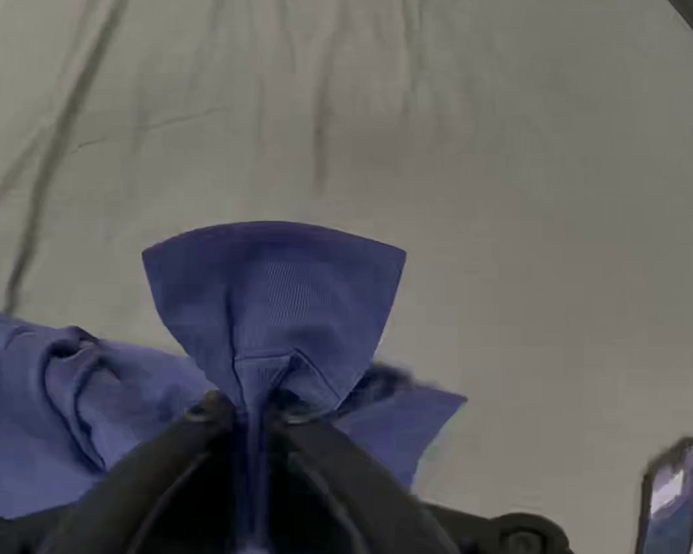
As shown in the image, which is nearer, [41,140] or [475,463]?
[475,463]

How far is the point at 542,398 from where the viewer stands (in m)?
0.24

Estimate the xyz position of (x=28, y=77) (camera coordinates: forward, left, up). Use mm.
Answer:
(305, 391, 256)

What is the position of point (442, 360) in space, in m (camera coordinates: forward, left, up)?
(0.243, -0.064, -0.055)

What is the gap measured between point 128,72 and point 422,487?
1.477 feet

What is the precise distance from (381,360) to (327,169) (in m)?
0.14

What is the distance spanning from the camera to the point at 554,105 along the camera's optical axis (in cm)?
29.3

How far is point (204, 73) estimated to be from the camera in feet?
0.97

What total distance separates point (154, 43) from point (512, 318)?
0.42 meters

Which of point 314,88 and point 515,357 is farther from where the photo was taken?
point 314,88

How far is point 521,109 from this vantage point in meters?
0.29

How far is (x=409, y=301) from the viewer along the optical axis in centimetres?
25.2

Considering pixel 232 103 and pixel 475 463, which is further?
pixel 232 103

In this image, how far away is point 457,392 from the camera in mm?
239

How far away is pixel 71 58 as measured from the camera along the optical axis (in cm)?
31.0

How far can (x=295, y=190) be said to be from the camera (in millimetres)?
269

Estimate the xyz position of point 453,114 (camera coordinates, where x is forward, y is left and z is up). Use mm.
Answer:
(287, -94, 129)

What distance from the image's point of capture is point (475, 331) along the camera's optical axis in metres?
0.25

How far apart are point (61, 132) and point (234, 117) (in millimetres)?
194

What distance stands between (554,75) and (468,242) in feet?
0.68

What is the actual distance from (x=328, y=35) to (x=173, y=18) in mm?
185
